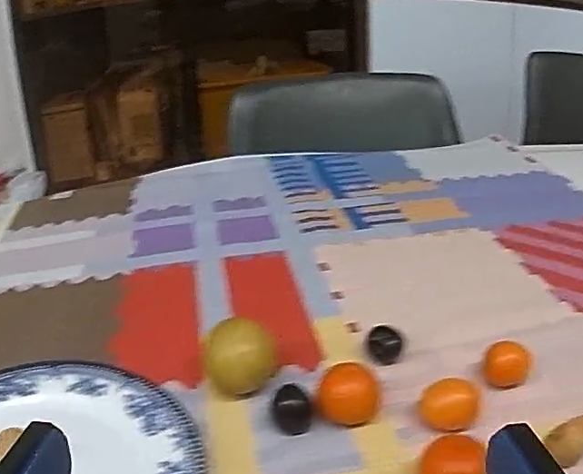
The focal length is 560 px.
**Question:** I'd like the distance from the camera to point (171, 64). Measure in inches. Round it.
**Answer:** 54 inches

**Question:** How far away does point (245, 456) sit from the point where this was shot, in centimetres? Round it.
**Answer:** 31 centimetres

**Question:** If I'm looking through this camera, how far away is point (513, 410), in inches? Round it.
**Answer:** 13 inches

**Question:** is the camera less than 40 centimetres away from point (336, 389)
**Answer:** yes

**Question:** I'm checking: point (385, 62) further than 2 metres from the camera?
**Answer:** no

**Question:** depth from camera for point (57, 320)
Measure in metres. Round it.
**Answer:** 0.44 metres

